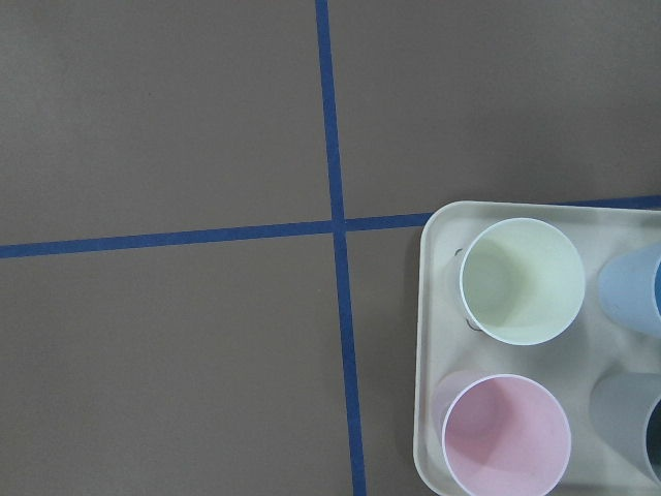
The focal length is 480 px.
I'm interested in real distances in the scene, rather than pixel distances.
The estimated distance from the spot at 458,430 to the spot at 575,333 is 116 millimetres.
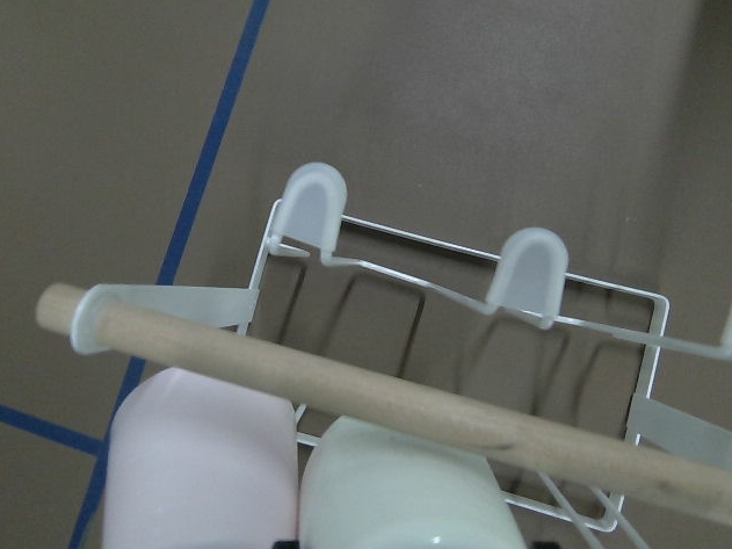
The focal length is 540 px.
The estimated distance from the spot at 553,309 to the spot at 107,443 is 282 millimetres.
